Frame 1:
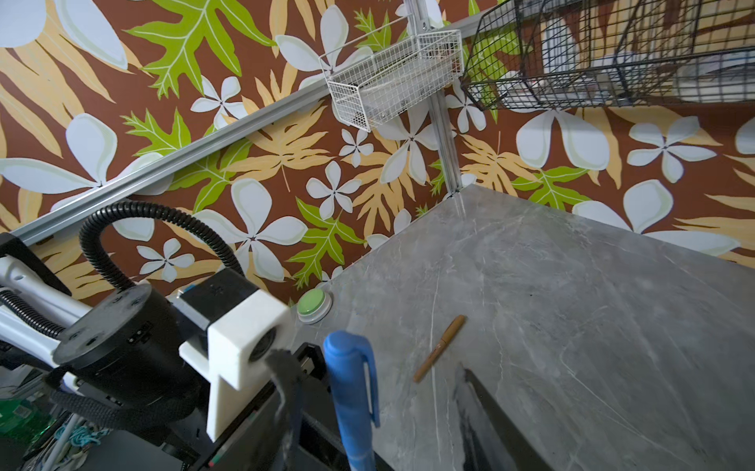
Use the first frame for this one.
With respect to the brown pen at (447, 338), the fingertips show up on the left side of the frame.
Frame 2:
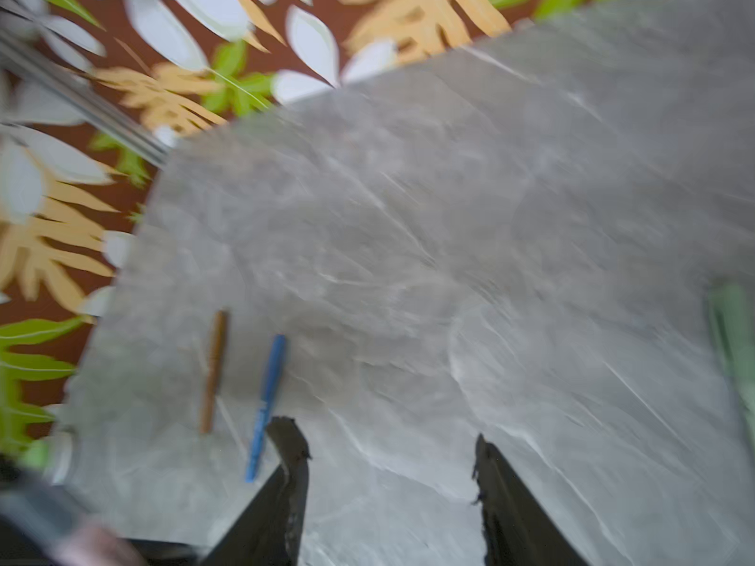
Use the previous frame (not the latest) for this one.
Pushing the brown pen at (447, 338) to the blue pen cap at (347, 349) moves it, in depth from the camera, closer
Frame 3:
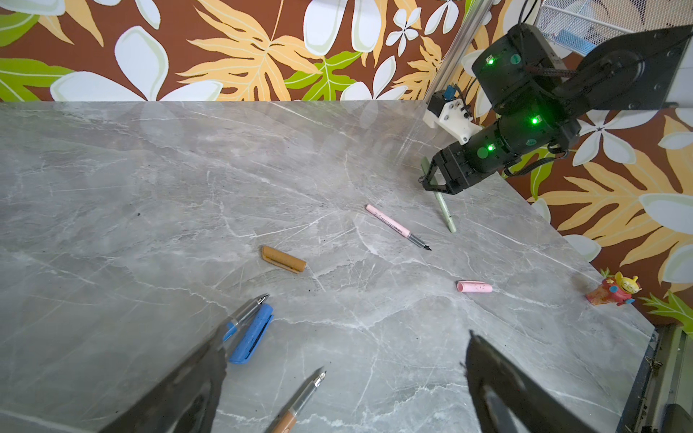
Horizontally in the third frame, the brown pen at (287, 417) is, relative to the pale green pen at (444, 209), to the left.
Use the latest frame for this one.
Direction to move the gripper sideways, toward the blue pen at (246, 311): left.
